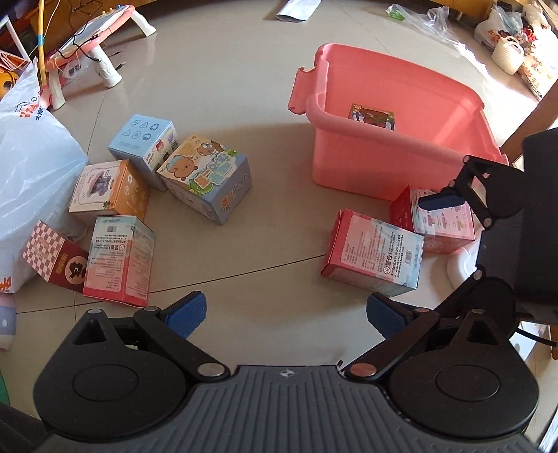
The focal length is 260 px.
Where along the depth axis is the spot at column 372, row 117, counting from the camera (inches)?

14.0 inches.

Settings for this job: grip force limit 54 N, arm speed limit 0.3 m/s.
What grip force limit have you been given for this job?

The grip force limit is 54 N.

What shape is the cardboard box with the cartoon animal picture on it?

It is shaped like a cube.

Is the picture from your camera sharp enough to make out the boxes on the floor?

Yes, fairly sharp and evenly lit.

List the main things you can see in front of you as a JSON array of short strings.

["pink plastic bin", "small cardboard boxes", "tiled floor", "white plastic bag", "small stool", "black gripper"]

